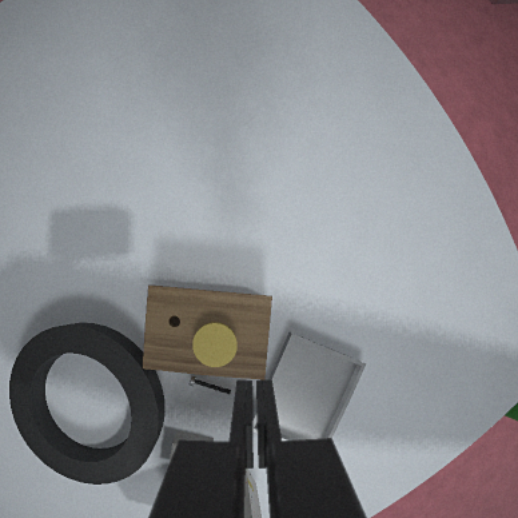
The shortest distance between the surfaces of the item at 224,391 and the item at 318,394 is 2.0 cm.
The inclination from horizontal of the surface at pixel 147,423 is 0°.
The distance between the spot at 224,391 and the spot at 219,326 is 6.3 cm.
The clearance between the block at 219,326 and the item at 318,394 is 0.9 cm.
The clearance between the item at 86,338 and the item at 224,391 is 1.9 cm.
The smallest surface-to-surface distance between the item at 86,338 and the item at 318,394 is 5.8 cm.
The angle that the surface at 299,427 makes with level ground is 0°.
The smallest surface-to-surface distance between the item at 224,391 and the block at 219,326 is 0.9 cm.
